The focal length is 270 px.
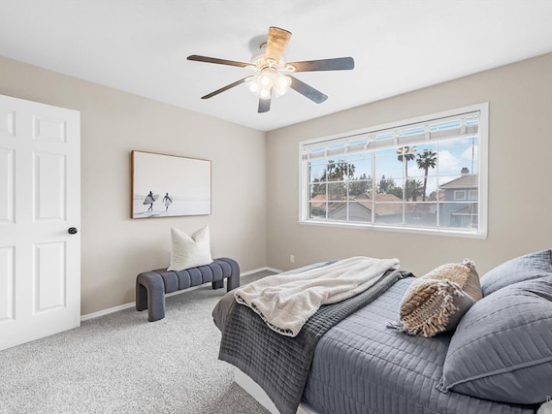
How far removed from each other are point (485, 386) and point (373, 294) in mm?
887

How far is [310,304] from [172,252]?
6.96 feet

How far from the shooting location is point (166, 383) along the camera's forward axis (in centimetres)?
183

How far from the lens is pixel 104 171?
290cm

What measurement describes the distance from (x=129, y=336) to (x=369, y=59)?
3.35 meters

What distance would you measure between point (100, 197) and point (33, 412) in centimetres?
194

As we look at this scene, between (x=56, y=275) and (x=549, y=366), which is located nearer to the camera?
(x=549, y=366)

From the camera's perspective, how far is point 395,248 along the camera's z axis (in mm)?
3308

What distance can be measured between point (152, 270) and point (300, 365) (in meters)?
2.38

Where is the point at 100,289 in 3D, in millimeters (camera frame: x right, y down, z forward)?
(-1942, 910, 2889)

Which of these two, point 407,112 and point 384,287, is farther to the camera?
point 407,112

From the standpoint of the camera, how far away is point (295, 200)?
4369mm

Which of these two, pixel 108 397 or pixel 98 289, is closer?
pixel 108 397

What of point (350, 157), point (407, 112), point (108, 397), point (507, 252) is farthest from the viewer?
point (350, 157)

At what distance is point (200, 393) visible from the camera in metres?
1.75

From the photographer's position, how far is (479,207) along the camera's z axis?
2.74 m

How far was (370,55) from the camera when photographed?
2344mm

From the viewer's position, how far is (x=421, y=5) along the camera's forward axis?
176cm

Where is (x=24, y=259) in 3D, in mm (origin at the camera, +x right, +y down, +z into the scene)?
(-2205, 459, 2277)

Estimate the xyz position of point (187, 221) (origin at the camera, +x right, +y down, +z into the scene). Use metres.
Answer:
(-1.23, 0.20, 3.67)

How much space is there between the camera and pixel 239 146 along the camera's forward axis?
14.2 ft

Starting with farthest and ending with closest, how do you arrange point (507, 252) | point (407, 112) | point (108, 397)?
point (407, 112)
point (507, 252)
point (108, 397)

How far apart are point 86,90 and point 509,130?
423 centimetres
